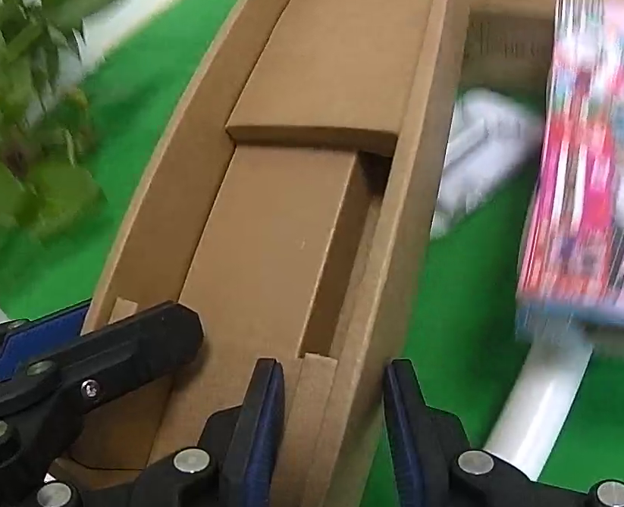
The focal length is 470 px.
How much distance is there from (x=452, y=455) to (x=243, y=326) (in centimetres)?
9.4

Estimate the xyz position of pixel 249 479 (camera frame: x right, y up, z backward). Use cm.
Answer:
(-1.2, -4.2, -8.0)

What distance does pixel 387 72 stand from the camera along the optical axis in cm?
17.3

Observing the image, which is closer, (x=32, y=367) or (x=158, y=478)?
(x=158, y=478)

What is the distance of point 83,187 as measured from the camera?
0.347m

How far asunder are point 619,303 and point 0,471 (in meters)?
0.163

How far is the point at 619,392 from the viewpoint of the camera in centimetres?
15.1

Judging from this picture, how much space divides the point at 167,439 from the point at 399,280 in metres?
0.099

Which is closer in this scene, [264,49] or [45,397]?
[45,397]

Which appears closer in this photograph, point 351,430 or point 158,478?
point 158,478

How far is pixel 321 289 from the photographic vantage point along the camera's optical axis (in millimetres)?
159

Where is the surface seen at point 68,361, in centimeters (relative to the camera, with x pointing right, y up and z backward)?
(-6.4, -2.8, -11.0)

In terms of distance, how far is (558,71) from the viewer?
181mm

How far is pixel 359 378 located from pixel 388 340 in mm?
21

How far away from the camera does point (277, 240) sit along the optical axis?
0.171 m

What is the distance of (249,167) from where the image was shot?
0.189 meters

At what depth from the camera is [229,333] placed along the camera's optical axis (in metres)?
0.162

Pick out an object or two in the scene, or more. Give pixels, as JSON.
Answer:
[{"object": "white tube", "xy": [546, 392]}]
